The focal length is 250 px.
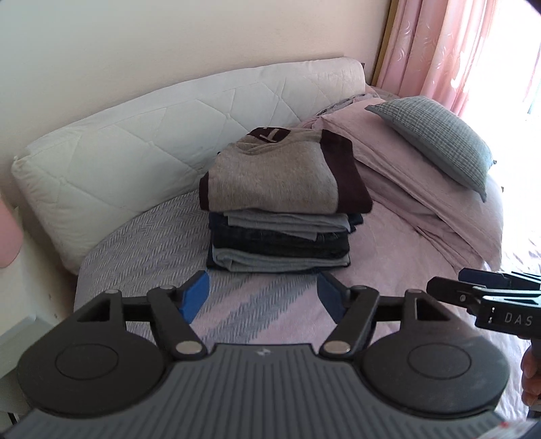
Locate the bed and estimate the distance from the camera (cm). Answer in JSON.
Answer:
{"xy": [271, 314], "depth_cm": 45.7}

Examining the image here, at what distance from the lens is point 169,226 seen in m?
0.545

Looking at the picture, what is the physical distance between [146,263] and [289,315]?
1.030 feet

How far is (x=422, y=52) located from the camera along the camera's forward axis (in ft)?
3.768

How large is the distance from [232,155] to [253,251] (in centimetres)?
18.5

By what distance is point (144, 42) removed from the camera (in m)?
0.468

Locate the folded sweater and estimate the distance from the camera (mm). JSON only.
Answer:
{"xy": [274, 176], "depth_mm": 410}

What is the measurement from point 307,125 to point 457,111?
1211mm

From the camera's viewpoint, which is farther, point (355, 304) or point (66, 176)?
point (66, 176)

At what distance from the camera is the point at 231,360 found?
55 mm

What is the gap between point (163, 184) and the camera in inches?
21.91

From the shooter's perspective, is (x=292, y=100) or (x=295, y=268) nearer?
(x=295, y=268)

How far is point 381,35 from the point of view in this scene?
130.7cm

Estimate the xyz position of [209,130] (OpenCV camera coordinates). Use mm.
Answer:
(-137, -212, 599)

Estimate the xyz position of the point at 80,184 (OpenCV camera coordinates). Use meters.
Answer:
(-0.375, -0.062, 0.415)

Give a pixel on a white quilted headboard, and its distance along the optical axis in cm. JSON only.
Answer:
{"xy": [142, 145], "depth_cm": 48.7}

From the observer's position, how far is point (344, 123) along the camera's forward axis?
2.432 ft

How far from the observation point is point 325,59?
105.2cm

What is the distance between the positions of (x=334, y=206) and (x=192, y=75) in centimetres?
55.7

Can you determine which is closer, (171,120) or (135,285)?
(135,285)
